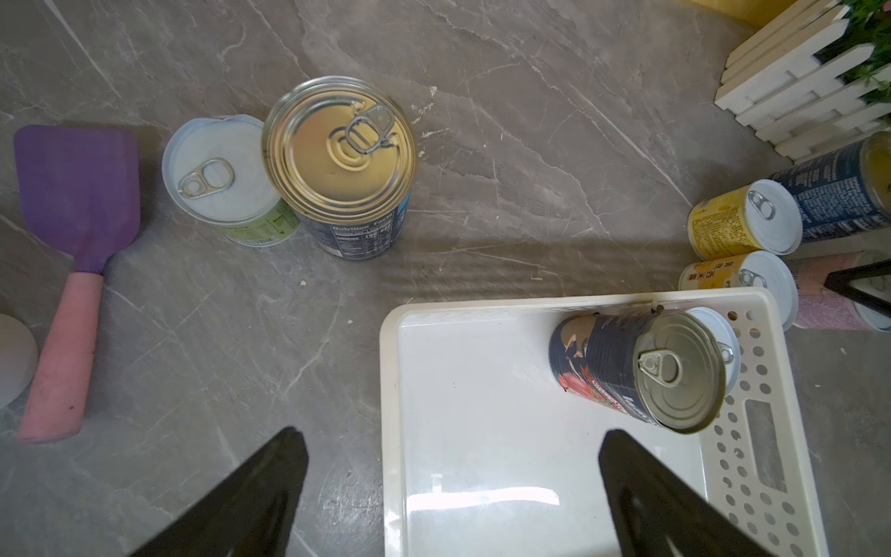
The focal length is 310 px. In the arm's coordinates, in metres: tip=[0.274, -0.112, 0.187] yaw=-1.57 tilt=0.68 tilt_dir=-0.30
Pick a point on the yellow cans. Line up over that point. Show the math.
Yellow cans: pixel (719, 231)
Spot straight below the gripper: (400, 370)
Offset right in the picture ≈ 0.337 m
Offset up in the picture ≈ 0.128 m
Picture right, in the arm's axes = (cos(yaw), sin(yaw)) = (cos(-1.57), sin(-1.57)) = (0.001, -1.000)
Picture up, in the arm's axes = (-sin(yaw), cos(yaw)) = (1.000, 0.001)
Move = offset right × picture right + offset up × picture up = 0.337 × (0.001, -1.000) + 0.128 × (1.000, 0.001) = (0.128, -0.337) m
Goal = tip + move = (0.274, -0.112) + (0.128, -0.337) = (0.402, -0.449) m
Length of the move = √(0.128² + (-0.337)²) = 0.360 m
Lined up before moving (within 0.02 m)? 0.360 ≥ 0.02, so no
